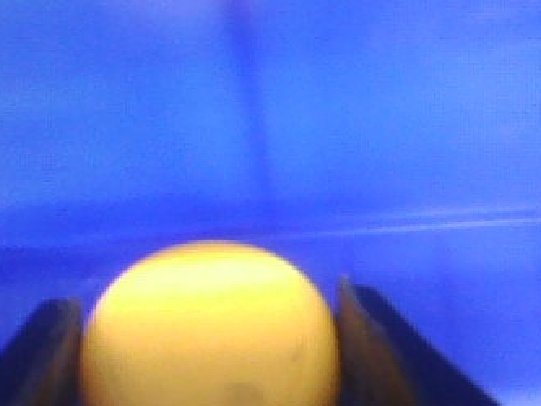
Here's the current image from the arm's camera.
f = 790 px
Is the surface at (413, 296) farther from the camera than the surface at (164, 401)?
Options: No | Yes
Yes
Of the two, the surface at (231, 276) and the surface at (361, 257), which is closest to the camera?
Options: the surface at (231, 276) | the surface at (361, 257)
the surface at (231, 276)
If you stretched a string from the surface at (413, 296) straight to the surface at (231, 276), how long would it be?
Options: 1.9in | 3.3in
3.3in
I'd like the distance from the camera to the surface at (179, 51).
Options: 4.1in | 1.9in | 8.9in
4.1in
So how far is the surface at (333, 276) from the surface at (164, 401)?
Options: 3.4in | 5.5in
3.4in
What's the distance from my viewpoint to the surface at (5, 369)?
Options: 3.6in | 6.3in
3.6in
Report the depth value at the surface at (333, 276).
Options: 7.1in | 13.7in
7.1in
